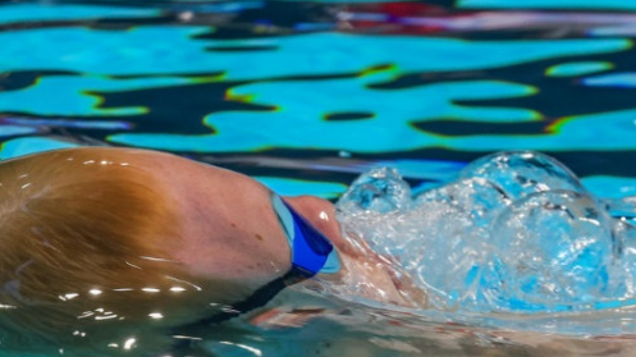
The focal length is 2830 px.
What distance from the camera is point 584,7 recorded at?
920cm

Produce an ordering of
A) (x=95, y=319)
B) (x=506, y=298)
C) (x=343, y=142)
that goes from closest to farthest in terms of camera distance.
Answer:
(x=95, y=319), (x=506, y=298), (x=343, y=142)

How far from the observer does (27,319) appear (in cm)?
431

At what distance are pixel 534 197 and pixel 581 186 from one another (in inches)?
7.7

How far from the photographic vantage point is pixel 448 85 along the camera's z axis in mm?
8054

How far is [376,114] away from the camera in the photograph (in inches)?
300

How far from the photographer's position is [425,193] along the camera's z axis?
5.97 metres

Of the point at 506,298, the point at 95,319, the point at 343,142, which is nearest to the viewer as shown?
the point at 95,319

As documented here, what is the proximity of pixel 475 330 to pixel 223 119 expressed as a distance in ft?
9.67

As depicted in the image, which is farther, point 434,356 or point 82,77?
point 82,77

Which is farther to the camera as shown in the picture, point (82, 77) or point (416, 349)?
point (82, 77)

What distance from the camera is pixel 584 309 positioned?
5.13 m

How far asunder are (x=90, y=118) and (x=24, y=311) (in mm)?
3141

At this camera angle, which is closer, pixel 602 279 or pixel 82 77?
pixel 602 279

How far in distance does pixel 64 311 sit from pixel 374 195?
154cm

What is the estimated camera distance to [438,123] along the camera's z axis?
749cm

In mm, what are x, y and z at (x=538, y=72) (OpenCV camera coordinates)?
(630, -304, 8121)

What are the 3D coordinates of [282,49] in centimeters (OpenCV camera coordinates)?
(-11, -40, 866)

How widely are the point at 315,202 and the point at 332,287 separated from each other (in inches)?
24.7

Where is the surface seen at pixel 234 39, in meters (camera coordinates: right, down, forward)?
(-0.26, -0.44, 8.86)

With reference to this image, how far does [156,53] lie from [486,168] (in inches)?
112

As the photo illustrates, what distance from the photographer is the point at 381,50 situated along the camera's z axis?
864 cm

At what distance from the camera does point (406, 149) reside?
23.5 feet
